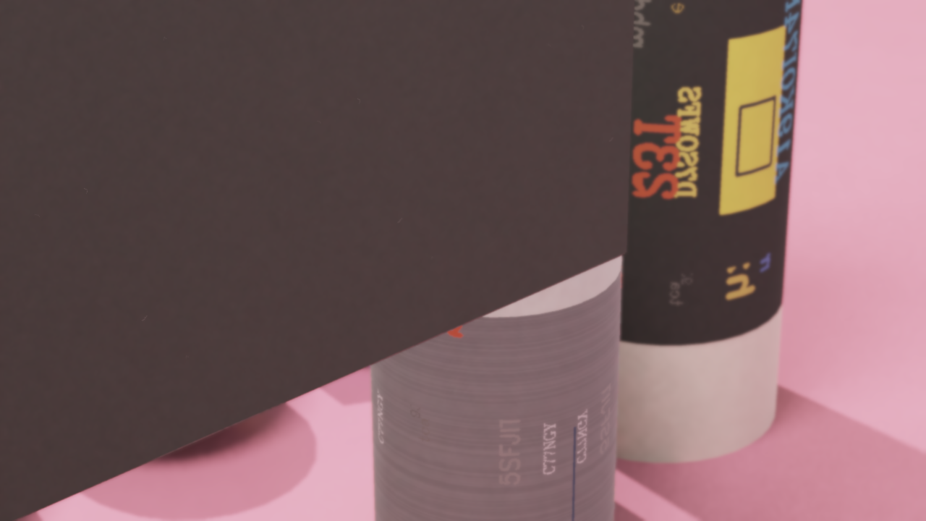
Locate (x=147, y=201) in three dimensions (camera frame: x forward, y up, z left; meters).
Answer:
(0.337, 0.010, 0.052)

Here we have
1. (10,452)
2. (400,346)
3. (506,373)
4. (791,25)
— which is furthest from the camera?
(791,25)

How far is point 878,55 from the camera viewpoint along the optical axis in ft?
3.14

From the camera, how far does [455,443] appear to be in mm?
474

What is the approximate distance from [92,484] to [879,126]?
0.59 metres

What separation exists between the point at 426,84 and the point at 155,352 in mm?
71

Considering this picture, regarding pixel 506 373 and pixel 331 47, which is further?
pixel 506 373

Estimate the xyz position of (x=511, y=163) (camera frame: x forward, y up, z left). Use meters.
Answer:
(0.397, 0.019, -0.009)

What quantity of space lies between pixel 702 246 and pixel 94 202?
29.4 centimetres

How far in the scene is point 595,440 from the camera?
1.591ft

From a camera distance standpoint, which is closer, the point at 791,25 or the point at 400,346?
the point at 400,346

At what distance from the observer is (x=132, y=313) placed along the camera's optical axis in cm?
34.2

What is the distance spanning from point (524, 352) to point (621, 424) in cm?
16.5

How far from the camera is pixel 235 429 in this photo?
2.113 ft

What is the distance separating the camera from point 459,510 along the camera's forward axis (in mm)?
481

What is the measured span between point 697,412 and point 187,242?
0.30 metres

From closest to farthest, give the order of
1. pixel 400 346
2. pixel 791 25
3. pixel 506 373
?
1. pixel 400 346
2. pixel 506 373
3. pixel 791 25

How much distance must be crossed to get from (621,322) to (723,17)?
98 mm

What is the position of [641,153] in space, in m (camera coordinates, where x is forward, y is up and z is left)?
(0.583, 0.030, -0.051)

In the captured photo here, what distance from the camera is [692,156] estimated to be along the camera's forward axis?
582mm

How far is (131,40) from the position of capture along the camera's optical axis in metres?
0.33

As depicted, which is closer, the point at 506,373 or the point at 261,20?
the point at 261,20

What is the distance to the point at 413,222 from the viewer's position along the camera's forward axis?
383 mm
